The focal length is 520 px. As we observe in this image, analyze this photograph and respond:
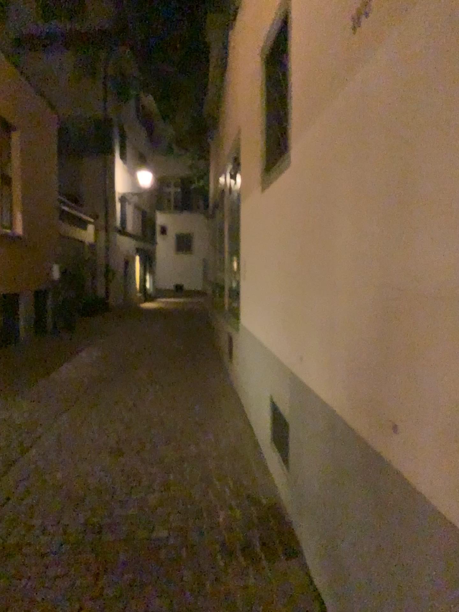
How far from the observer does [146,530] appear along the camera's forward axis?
9.63ft

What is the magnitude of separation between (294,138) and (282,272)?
0.82 m

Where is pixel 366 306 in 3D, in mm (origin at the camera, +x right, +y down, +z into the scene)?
(476, 23, 1785)

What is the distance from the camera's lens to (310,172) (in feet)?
8.32

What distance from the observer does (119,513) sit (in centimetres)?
314

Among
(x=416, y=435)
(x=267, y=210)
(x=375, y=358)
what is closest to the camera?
(x=416, y=435)

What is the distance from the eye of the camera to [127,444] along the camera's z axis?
439 cm

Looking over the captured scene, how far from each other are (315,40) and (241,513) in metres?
2.62

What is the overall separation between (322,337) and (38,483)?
246 centimetres

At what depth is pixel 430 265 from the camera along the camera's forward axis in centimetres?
129

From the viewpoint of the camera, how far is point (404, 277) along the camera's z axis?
146cm

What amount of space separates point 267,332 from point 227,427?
143 cm

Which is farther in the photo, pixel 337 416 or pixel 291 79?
pixel 291 79

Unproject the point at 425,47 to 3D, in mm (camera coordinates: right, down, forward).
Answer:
(507, -647, 1325)

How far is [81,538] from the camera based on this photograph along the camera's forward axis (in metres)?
2.87

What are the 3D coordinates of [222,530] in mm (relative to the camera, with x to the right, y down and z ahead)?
(-35, 1310, 2916)

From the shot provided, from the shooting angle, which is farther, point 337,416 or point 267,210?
point 267,210

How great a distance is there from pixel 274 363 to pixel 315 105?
173 centimetres

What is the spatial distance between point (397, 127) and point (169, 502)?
2685mm

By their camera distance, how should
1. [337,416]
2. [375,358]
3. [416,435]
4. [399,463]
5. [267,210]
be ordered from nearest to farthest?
[416,435] < [399,463] < [375,358] < [337,416] < [267,210]

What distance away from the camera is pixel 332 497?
84.4 inches

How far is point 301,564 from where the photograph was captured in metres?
2.58

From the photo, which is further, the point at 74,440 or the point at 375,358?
the point at 74,440
